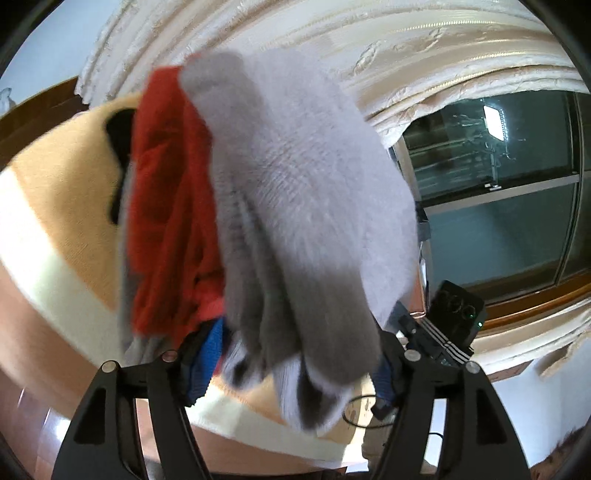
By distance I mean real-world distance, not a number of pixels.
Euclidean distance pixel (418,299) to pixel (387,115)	80.6 cm
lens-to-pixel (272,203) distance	8.8 cm
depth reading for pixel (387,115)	41.3 cm
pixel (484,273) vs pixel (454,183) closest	pixel (454,183)
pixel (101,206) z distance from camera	11.3 cm
